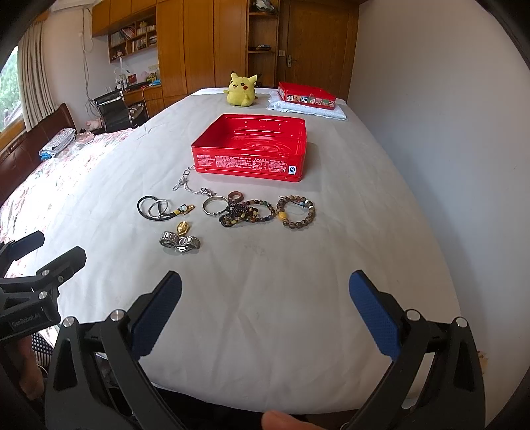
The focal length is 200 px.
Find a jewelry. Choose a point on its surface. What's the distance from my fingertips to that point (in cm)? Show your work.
Where the fingertips would meet: at (267, 272), depth: about 12.9 cm
Jewelry: at (298, 200), depth: about 37.8 cm
Ahead = object depth - fingertip depth = 37.8 - 12.9 = 24.9 cm
Right of the fingertips: about 6.1 cm
Down from the fingertips: about -6.6 cm
Straight-line distance = sqrt(ahead^2 + right^2 + down^2) = sqrt(24.9^2 + 6.1^2 + (-6.6)^2) = 26.5 cm
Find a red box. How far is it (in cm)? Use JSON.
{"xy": [284, 139], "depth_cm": 57.0}
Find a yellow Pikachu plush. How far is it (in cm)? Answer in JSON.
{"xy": [240, 93], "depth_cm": 74.9}
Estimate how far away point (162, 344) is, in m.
0.192
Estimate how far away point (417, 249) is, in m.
0.306
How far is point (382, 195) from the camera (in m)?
0.413
